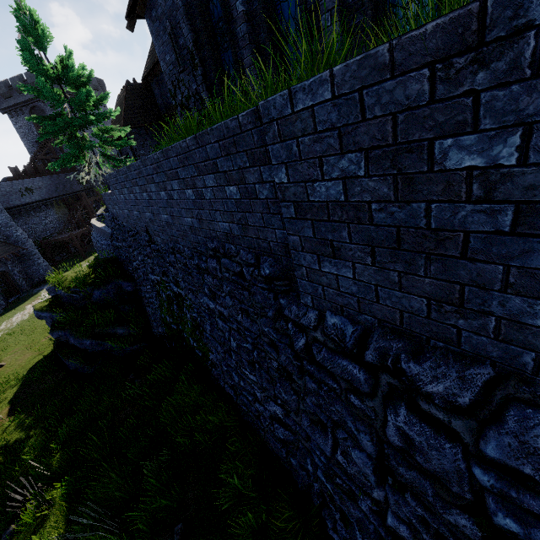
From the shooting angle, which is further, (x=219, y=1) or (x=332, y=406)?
(x=219, y=1)

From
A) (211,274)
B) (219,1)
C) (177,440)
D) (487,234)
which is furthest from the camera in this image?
(219,1)

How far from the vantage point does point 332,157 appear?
2.17 m

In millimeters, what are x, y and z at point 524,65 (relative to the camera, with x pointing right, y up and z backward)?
(1137, 915, -1207)

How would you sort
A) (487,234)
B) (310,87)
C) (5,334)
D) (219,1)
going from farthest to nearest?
(5,334)
(219,1)
(310,87)
(487,234)

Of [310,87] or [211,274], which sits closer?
[310,87]

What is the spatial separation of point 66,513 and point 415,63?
985cm

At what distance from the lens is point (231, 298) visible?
5012 mm

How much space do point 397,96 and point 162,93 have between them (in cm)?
2334

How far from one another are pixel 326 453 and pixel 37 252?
36.8m

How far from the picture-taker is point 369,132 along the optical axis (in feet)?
6.09

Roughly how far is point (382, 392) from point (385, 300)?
957mm

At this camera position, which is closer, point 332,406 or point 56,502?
point 332,406

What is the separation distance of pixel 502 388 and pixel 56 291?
17.3m

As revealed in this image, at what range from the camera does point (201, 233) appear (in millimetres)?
5297

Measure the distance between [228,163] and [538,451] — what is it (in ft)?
12.6

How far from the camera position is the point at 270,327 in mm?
4094

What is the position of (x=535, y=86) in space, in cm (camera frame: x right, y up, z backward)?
(119, 82, -121)

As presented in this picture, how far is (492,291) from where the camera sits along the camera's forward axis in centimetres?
170

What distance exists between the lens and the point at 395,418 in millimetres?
2506

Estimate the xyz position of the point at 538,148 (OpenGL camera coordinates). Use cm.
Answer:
(128, 58, -128)

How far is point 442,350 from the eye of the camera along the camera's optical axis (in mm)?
2148

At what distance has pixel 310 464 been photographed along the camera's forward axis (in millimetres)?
4211
